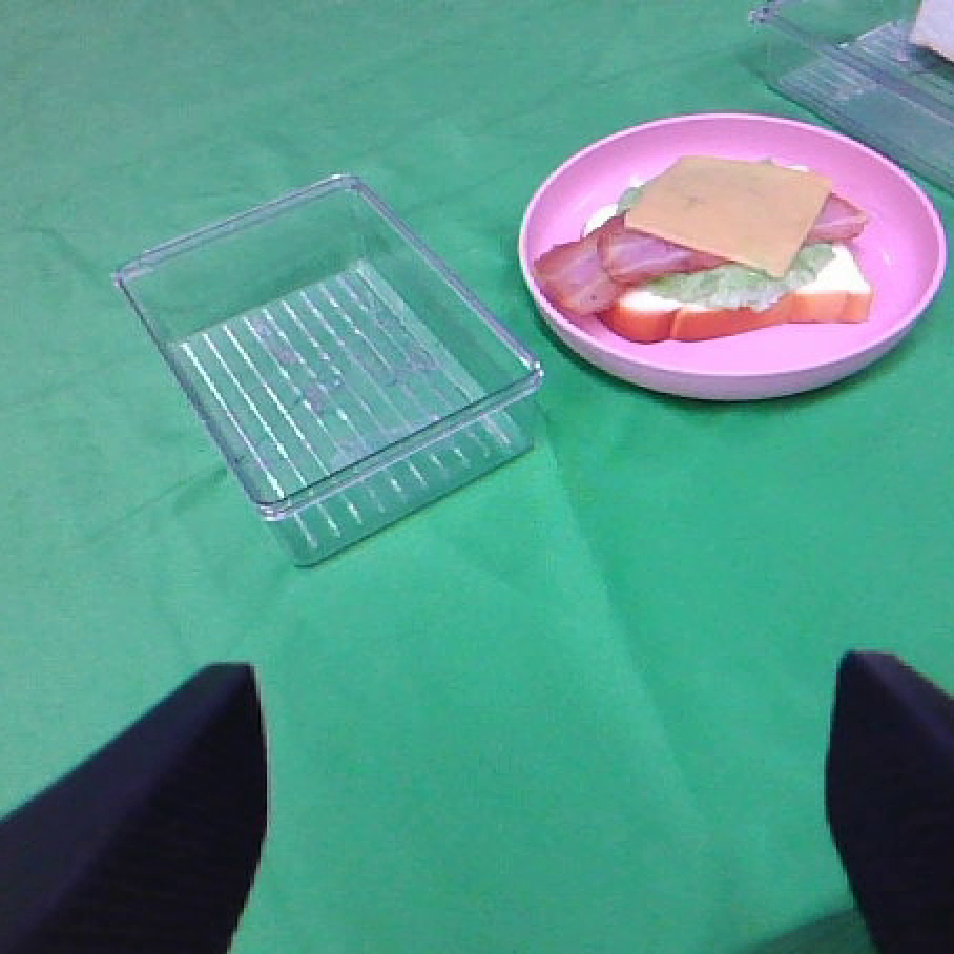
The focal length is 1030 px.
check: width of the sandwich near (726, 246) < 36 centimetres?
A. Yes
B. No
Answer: A
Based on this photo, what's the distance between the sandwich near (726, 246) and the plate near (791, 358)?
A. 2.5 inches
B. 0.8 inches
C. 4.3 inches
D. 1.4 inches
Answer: A
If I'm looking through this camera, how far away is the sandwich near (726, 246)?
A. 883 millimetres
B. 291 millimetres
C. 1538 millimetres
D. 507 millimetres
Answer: D
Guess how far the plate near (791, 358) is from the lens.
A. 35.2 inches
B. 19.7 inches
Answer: B
